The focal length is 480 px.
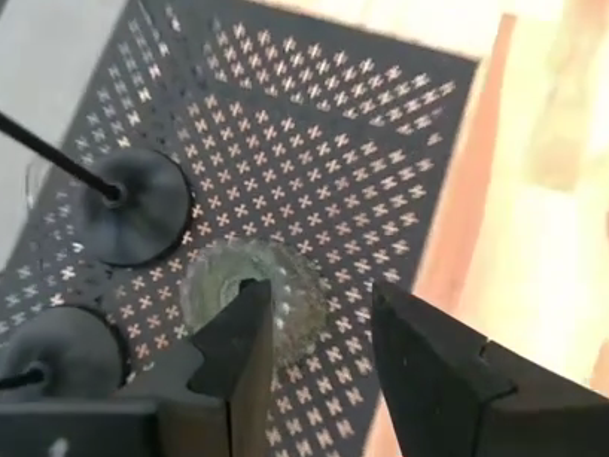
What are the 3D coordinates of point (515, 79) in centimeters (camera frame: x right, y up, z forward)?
(18.2, 12.9, 42.2)

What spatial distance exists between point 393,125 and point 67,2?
5.086 ft

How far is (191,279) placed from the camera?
17.4 centimetres

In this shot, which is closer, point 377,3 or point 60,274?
point 60,274

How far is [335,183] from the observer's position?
0.27 m

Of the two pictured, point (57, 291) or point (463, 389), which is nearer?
point (463, 389)

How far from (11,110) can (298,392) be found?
1.50 metres

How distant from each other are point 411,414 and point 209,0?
0.28 meters

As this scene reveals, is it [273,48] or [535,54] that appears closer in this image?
[273,48]

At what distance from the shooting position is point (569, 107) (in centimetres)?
41.6

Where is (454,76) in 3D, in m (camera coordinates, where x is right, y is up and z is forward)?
(0.085, 0.087, 0.277)

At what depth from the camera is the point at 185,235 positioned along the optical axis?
10.45 inches

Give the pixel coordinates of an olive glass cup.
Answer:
(300, 291)

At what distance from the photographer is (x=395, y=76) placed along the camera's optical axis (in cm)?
27.9

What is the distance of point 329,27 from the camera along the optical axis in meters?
0.29

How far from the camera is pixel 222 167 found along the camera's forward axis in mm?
273

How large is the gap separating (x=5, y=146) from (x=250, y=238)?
142.7 centimetres

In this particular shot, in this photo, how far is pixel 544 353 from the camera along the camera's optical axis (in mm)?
378
